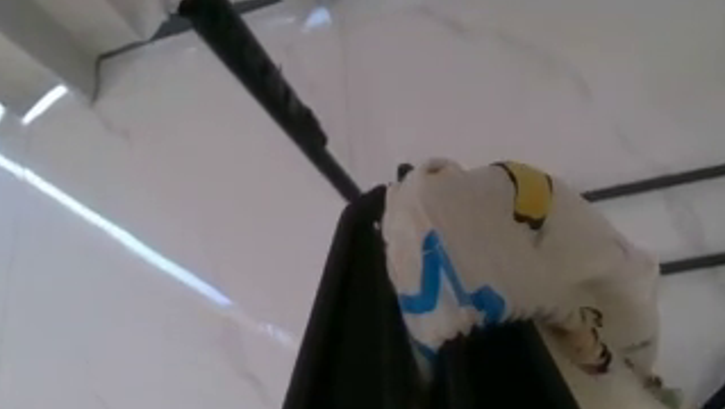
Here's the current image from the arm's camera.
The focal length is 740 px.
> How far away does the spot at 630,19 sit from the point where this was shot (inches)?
52.8 in or so.
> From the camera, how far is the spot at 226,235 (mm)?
It's 1432 mm away.
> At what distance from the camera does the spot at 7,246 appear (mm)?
Maybe 1601 mm.
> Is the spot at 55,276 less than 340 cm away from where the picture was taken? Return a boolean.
true
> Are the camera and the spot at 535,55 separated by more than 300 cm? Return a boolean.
false
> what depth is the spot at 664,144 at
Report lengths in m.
I'd estimate 1.229 m.
